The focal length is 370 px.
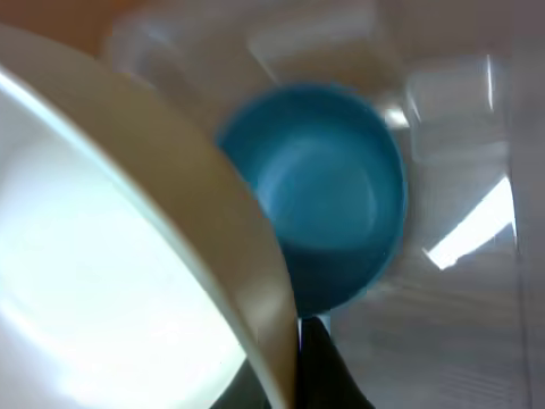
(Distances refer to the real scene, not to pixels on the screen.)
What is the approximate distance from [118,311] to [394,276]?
0.212 m

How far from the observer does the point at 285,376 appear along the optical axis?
0.068 m

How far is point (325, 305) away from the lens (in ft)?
0.888

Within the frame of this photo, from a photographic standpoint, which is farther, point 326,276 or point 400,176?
point 326,276

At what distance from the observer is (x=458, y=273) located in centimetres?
26.4

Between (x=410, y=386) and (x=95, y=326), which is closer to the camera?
(x=95, y=326)

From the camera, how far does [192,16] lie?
0.824 feet

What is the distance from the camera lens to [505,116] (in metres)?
0.261

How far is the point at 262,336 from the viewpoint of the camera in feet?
0.218

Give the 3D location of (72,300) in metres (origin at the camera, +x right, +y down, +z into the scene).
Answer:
(-0.076, 0.037, 0.144)

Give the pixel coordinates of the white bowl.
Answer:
(80,261)

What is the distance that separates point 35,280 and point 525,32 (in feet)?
1.120

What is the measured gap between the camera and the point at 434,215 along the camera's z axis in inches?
10.89

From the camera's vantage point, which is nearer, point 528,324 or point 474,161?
point 528,324

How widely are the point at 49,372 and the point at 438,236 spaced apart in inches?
9.90

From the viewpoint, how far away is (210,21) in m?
0.254

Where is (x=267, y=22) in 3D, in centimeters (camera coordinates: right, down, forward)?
(-0.3, -12.4, 25.0)

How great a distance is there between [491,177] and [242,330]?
0.857 feet

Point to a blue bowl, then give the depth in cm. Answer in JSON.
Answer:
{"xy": [323, 210], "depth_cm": 30.1}
